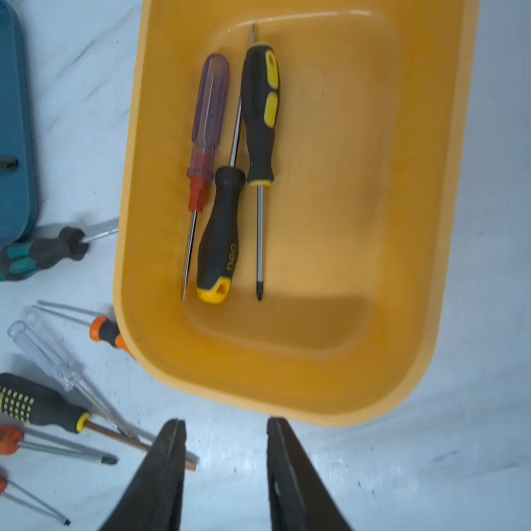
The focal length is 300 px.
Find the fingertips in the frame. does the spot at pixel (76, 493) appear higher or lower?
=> lower
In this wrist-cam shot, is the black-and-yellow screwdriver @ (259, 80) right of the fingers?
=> yes
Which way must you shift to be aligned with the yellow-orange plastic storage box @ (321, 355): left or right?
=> right
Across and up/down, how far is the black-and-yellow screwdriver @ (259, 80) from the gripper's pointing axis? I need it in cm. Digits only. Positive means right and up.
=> (2.0, 10.2)
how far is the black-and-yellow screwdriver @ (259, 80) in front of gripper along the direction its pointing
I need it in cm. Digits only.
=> 15.6
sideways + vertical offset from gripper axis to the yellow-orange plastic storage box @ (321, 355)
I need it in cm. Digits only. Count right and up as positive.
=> (6.3, -5.1)
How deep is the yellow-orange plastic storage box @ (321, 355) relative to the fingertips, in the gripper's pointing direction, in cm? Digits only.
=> 9.1
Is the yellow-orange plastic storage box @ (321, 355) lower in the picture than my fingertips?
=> no
